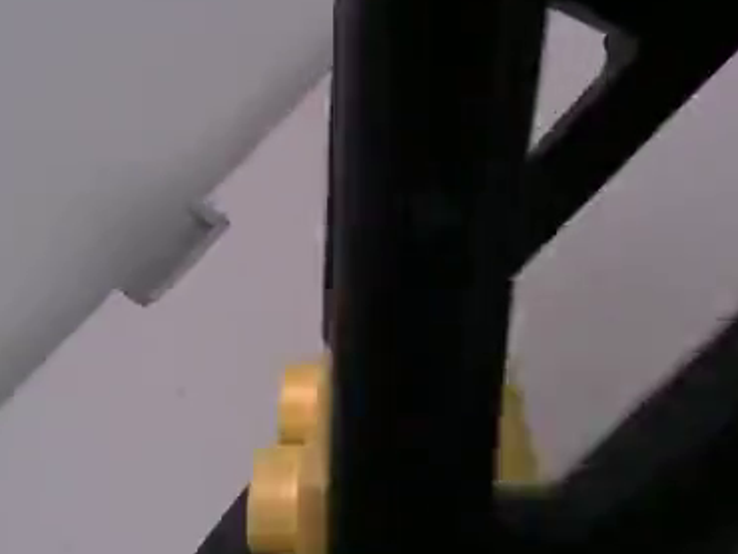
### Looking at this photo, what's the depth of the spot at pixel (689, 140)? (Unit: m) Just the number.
0.354

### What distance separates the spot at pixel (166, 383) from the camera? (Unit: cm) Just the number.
37.4

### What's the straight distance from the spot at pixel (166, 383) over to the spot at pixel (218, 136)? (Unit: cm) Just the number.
16.7

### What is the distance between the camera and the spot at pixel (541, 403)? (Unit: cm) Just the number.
30.3

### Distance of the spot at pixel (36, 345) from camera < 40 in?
yes

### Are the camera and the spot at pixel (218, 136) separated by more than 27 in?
no

